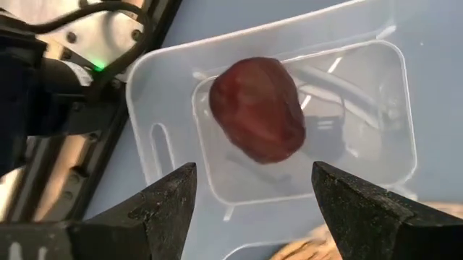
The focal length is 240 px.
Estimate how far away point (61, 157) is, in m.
0.222
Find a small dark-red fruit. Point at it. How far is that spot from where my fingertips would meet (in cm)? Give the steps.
Where the fingertips would meet: pixel (255, 173), depth ≈ 11.0 cm
Small dark-red fruit: pixel (258, 110), depth ≈ 13.6 cm
Forward = object depth − fingertip depth = 13.6 − 11.0 = 2.6 cm
Right of the fingertips ≈ 0.4 cm
Down from the fingertips ≈ -3.2 cm
Straight-line distance = √(forward² + right² + down²) = √(2.6² + 0.4² + (-3.2)²) = 4.1 cm
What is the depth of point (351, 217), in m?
0.077
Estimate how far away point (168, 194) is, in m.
0.074
